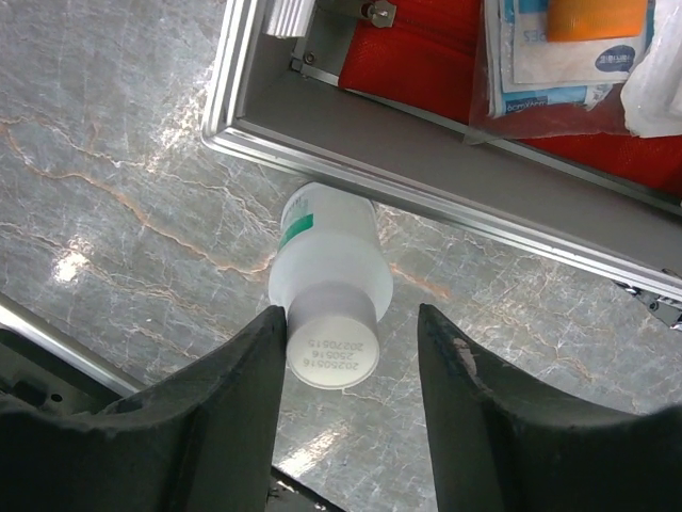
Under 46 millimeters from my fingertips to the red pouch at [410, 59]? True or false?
false
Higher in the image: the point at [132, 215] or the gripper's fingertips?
the point at [132, 215]
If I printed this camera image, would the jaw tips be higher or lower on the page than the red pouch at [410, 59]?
lower
